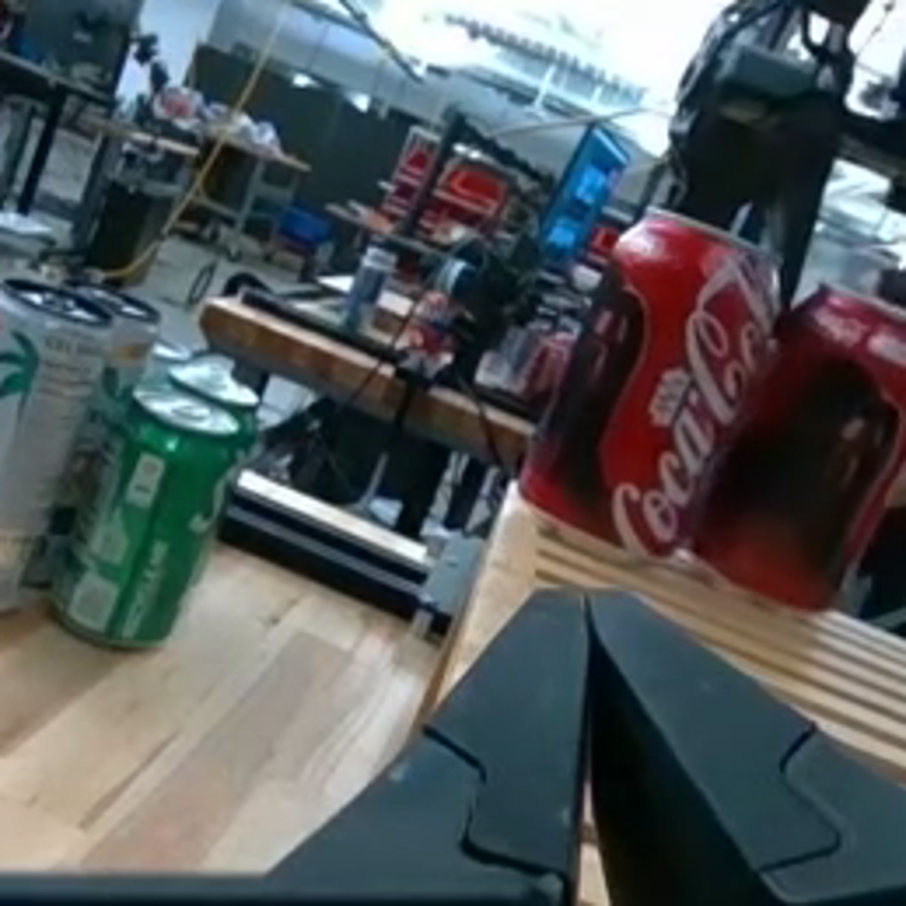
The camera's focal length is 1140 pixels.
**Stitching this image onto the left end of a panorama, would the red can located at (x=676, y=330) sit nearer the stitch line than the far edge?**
yes

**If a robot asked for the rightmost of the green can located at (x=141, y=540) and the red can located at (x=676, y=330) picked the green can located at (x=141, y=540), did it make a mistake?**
yes

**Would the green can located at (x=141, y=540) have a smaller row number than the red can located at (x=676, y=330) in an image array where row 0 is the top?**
no

